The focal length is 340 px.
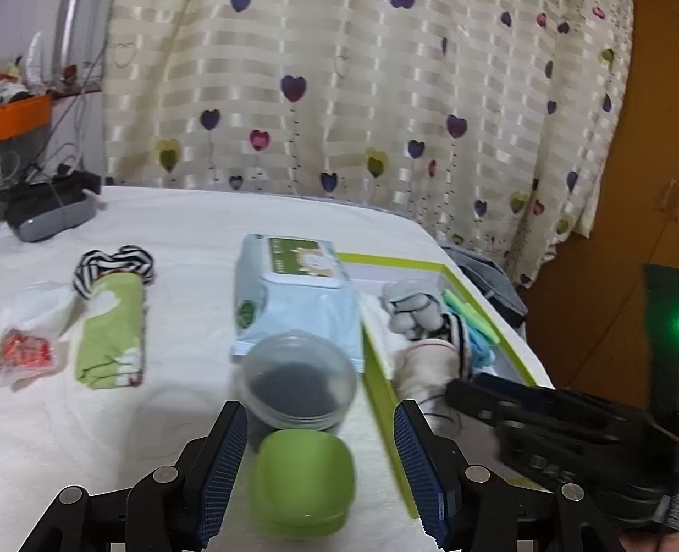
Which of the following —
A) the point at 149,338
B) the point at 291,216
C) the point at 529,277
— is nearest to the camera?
the point at 149,338

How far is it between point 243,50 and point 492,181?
2.344 ft

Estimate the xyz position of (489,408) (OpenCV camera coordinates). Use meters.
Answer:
(0.081, 0.067, 0.157)

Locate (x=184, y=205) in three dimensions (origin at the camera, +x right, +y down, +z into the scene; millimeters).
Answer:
(-237, -115, 481)

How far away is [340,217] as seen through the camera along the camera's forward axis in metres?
0.562

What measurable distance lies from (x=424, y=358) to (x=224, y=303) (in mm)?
193

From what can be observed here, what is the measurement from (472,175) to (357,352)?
78.4 cm

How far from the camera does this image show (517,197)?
2.976 ft

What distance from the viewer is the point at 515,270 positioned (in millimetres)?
1016

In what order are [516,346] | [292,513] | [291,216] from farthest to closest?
1. [291,216]
2. [516,346]
3. [292,513]

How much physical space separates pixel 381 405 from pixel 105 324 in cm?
22.1

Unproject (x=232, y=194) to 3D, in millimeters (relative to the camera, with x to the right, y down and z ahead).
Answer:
(-179, -142, 551)

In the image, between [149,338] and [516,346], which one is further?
[516,346]

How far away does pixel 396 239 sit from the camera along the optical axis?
54.0 cm

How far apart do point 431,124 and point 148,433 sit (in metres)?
0.810

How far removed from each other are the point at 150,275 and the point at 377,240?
1.092ft

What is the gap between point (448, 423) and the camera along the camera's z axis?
0.203 m

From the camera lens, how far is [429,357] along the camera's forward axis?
0.761 ft

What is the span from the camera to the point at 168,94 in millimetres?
552

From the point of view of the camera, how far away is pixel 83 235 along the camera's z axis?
362 mm

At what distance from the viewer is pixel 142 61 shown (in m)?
0.459

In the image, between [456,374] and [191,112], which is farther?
[191,112]

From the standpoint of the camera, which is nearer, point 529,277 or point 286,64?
point 286,64
